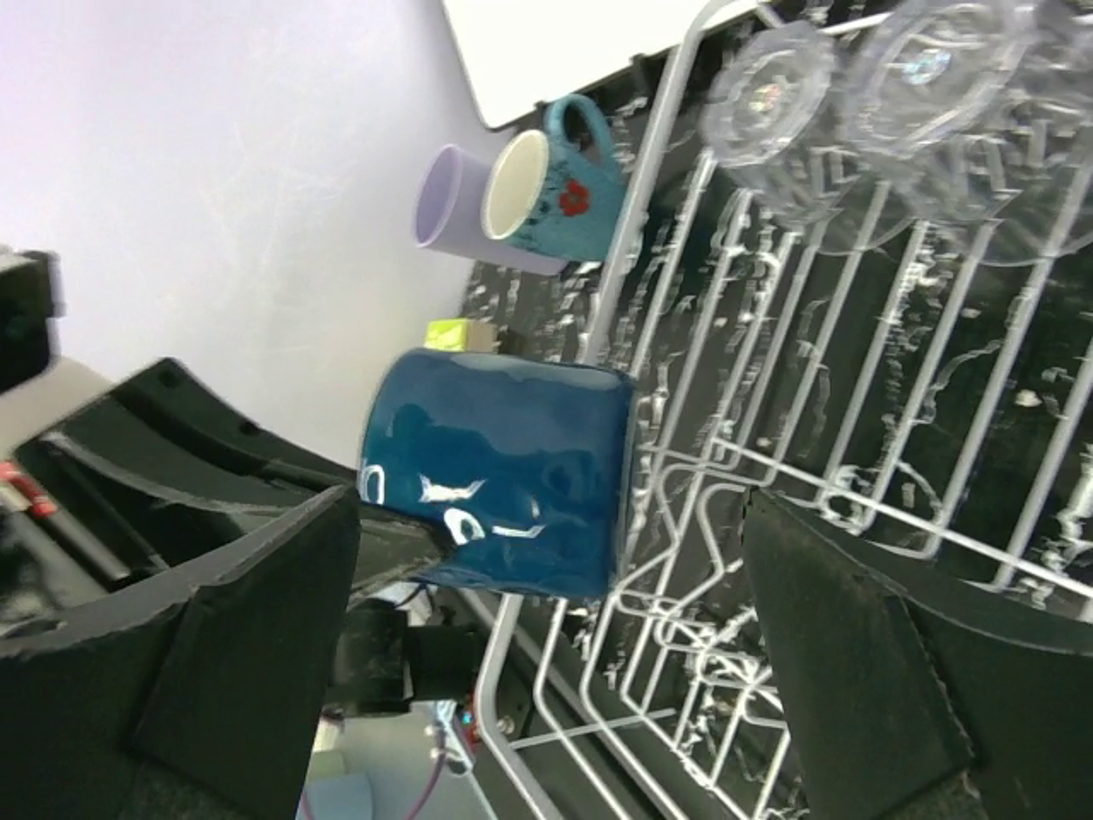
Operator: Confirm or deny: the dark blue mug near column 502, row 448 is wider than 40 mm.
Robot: yes
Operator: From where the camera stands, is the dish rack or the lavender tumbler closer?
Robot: the dish rack
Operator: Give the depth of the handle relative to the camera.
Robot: 503 mm
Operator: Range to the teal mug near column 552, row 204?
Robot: 465 mm
